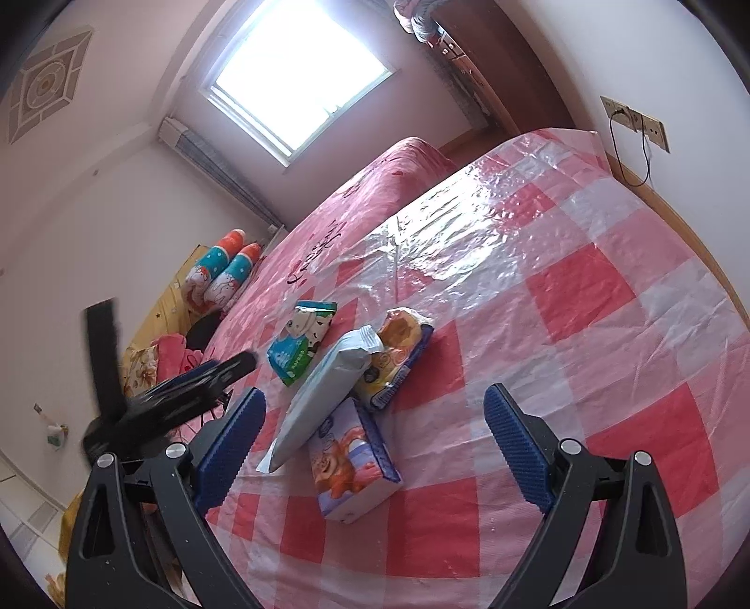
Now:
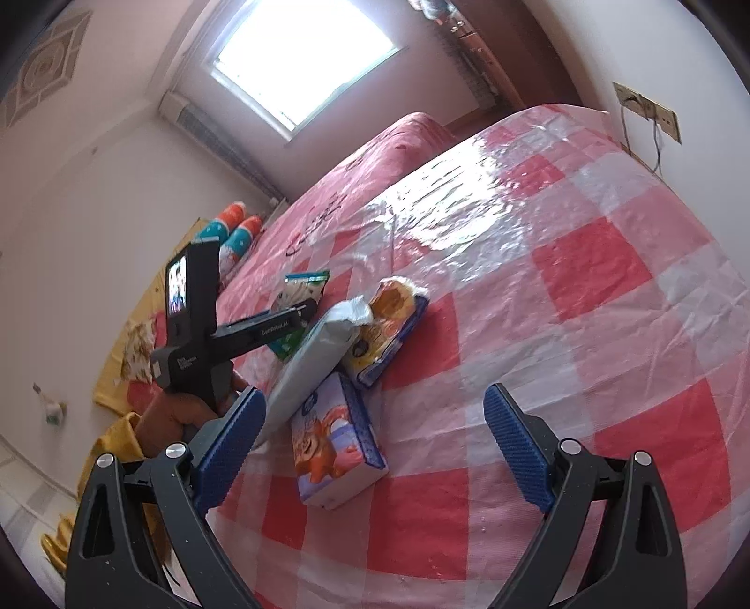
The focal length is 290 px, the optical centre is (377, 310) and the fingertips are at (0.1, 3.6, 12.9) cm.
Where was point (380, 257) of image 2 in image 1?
[385, 287]
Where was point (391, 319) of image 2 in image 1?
[399, 346]
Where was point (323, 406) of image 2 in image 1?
[339, 429]
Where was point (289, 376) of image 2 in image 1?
[305, 402]
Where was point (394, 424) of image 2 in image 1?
[407, 442]
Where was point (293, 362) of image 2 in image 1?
[309, 388]
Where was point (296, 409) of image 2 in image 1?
[313, 432]
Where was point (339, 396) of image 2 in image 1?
[355, 418]
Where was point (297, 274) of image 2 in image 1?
[305, 304]
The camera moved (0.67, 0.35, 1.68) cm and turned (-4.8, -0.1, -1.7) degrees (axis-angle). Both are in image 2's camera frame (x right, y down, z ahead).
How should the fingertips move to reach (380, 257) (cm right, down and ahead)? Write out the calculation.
In image 1: (385, 287)
Lens distortion: small
Corrected for the turn = (385, 287) rotated by (4.8, 0.1, 1.7) degrees = (387, 263)
Shift in x = 387 - 380 = 7 px, too small to triangulate
Depth by eye ≈ 28.6 cm
Right of the camera = (x - centre x) × depth / focal length = (380 - 377) × 28.6 / 290 = 0.3 cm
Down from the camera = (y - centre y) × depth / focal length = (257 - 310) × 28.6 / 290 = -5.2 cm
Offset = (right, down, depth) - fingertips = (0.3, -5.2, 28.6) - (0.1, 3.6, 12.9) = (0.2, -8.8, 15.7) cm
Between the fingers? no
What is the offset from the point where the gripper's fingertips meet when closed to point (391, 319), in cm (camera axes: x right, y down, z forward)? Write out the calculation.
In image 1: (399, 346)
Lens distortion: small
Corrected for the turn = (399, 346) rotated by (4.8, 0.1, 1.7) degrees = (399, 322)
Shift in x = 399 - 391 = 8 px, too small to triangulate
Depth by eye ≈ 19.3 cm
Right of the camera = (x - centre x) × depth / focal length = (391 - 377) × 19.3 / 290 = 0.9 cm
Down from the camera = (y - centre y) × depth / focal length = (319 - 310) × 19.3 / 290 = 0.6 cm
Offset = (right, down, depth) - fingertips = (0.9, 0.6, 19.3) - (0.1, 3.6, 12.9) = (0.8, -3.0, 6.4) cm
Between the fingers? no
